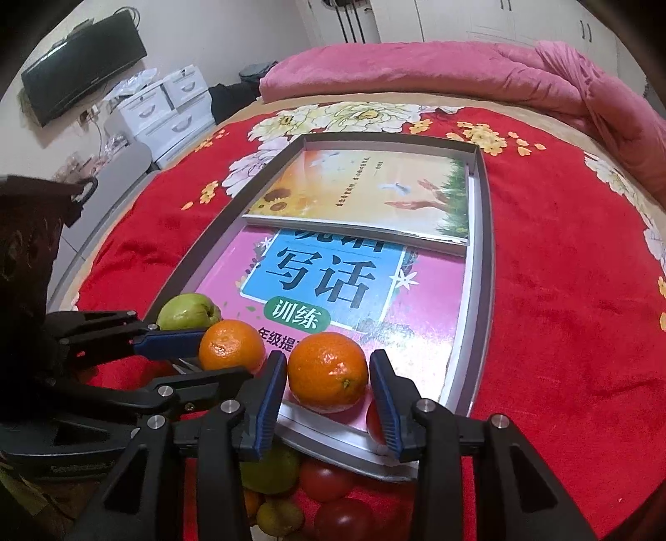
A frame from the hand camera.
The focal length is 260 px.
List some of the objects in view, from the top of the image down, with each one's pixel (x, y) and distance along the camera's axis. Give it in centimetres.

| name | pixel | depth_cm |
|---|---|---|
| red tomato | [374, 428] | 10.7 |
| gray rectangular tray | [323, 438] | 12.6 |
| green fruit | [277, 472] | 10.1 |
| red tomato | [322, 482] | 10.3 |

